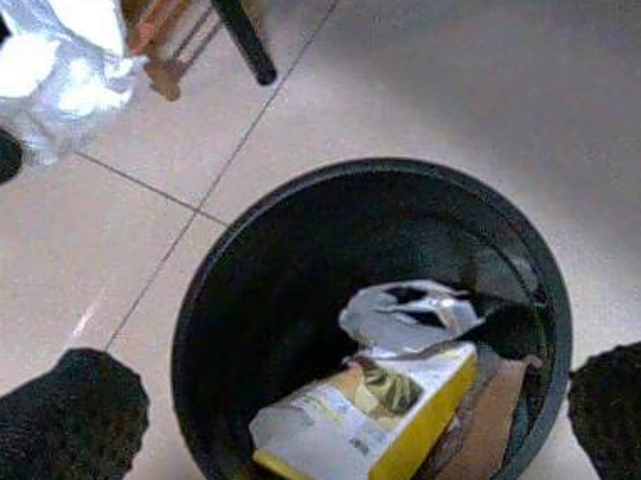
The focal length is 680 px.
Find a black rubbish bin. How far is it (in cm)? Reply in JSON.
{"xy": [350, 226], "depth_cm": 51.0}
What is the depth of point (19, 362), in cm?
81.2
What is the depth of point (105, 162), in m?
0.86
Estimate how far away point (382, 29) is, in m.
0.78
